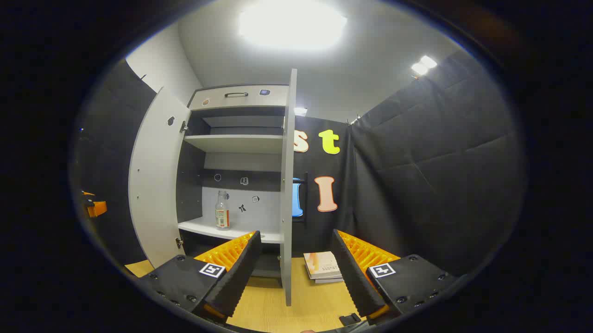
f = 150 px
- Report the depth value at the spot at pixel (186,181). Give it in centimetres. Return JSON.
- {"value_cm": 58.2}
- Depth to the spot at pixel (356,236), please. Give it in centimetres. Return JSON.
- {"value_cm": 103.7}
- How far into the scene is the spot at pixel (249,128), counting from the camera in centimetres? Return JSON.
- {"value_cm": 85.8}
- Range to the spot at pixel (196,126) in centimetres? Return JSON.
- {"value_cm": 62.8}
